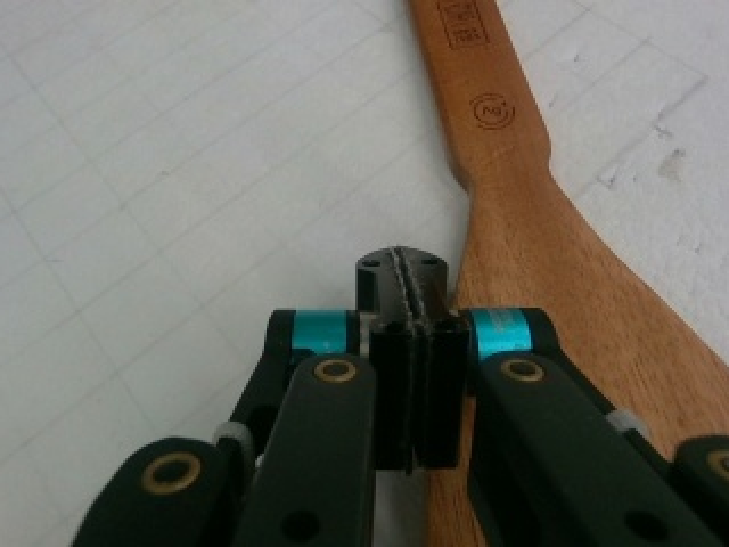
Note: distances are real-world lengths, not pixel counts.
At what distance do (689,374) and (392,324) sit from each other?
6.4cm

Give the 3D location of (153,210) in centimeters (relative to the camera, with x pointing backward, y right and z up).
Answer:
(-12.7, -5.5, 1.6)

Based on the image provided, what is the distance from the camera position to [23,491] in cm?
9.9

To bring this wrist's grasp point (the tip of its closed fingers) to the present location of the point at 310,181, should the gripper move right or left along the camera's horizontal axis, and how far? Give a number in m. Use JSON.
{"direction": "left", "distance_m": 0.019}

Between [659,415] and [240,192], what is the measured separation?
4.17 inches

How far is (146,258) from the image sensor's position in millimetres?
121

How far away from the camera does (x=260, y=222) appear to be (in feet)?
0.407

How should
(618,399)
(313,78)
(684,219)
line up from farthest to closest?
(313,78)
(684,219)
(618,399)

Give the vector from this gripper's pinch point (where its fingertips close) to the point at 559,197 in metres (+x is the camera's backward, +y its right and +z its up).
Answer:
(-0.003, 0.040, 0.024)

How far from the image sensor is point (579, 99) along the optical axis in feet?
0.449

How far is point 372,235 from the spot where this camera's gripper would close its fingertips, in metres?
0.018

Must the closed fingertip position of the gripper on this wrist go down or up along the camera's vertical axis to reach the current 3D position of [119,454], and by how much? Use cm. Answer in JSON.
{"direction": "down", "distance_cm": 3.2}

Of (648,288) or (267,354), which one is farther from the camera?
(648,288)

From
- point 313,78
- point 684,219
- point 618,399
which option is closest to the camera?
point 618,399

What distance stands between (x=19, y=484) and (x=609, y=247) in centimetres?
13.5

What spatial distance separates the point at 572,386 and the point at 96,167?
0.426 ft

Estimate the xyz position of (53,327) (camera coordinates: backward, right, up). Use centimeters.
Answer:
(-11.4, -7.4, -1.3)

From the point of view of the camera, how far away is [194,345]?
0.364ft

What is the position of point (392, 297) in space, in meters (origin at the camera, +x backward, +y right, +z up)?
(-0.080, 0.004, -0.004)

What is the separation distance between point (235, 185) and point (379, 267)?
59 mm

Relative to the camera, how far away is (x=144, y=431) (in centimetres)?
10.3

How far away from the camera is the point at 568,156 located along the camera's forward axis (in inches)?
5.08

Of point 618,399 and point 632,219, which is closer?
point 618,399

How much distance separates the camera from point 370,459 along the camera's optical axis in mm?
53

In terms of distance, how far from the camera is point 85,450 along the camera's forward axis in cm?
10.2

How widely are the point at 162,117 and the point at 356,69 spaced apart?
58 millimetres
